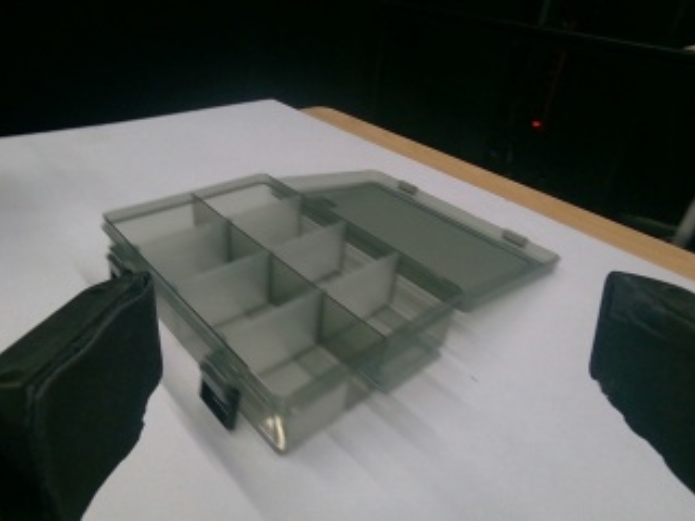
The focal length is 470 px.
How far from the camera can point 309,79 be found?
1292 mm

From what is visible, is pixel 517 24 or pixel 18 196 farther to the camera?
pixel 517 24

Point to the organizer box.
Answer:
(285, 294)

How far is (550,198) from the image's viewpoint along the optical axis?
1.702 ft

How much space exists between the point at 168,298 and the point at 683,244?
1.661m

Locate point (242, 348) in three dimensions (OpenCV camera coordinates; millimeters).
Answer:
(-52, 43, 232)

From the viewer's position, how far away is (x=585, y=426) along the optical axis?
251mm

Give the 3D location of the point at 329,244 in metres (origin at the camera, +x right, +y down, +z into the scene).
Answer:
(-0.013, -0.011, 0.318)

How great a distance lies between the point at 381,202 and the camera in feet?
1.425

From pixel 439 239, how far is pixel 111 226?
0.244m

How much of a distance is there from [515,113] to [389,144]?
135.2cm

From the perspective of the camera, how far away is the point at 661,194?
1.712 metres

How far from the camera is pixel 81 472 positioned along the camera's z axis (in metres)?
0.064

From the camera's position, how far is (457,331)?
0.306m

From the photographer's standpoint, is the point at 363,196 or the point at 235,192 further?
the point at 363,196

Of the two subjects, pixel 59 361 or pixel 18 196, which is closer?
pixel 59 361

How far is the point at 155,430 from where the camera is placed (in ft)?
0.722

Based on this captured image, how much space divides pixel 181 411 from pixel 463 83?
155.8 centimetres
